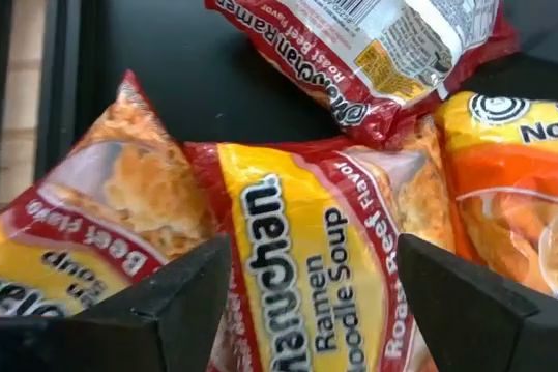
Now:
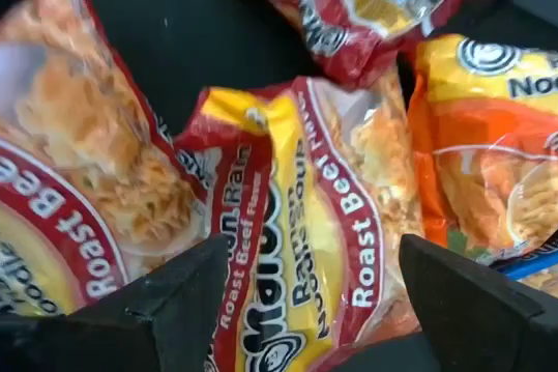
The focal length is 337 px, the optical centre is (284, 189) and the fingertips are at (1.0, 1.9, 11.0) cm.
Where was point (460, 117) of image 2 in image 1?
[476, 163]
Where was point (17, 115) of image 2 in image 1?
[105, 196]
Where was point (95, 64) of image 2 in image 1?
[158, 145]
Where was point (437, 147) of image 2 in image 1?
[458, 193]
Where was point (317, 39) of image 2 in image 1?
[343, 115]
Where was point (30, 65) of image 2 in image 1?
[111, 155]
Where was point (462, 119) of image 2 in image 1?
[478, 165]
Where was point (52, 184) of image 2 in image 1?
[135, 247]
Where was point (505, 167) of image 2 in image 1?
[529, 209]
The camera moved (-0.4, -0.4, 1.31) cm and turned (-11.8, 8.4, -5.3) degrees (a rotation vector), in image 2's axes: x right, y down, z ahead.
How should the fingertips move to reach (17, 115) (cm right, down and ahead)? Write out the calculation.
Match in image 1: (105, 196)
Lens distortion: small, but the point shifts too little to triangulate reliably
Depth ≈ 10.3 cm
Right of the camera = (x - centre x) · depth / focal length = (17 - 284) · 10.3 / 337 = -8.2 cm
Down from the camera = (y - centre y) · depth / focal length = (115 - 189) · 10.3 / 337 = -2.3 cm
From the fingertips = (right, down, depth) - fingertips = (-8.2, -2.3, 10.3) - (1.0, 1.9, 11.0) = (-9.2, -4.2, -0.7) cm
Between the fingers? no
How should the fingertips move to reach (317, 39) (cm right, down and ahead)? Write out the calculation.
Match in image 1: (343, 115)
Lens distortion: small
With the camera's turn undone = (343, 115) rotated by (11.8, -8.4, 5.3) degrees = (305, 44)
Shift in x = 305 - 317 = -12 px
Pixels from centre = 305 - 284 = 21 px
Depth = (focal length · move right - pixels from centre · move ahead) / shift = (337 · (-0.4) - 21 · 1.31) / (-12) = (-134.8 - 27.51) / (-12) = -162.31 / (-12) = 13.5 cm
Right of the camera = (x - centre x) · depth / focal length = (317 - 284) · 13.5 / 337 = 1.3 cm
Down from the camera = (y - centre y) · depth / focal length = (39 - 189) · 13.5 / 337 = -6.0 cm
From the fingertips = (right, down, depth) - fingertips = (1.3, -6.0, 13.5) - (1.0, 1.9, 11.0) = (0.3, -7.9, 2.5) cm
Between the fingers? no
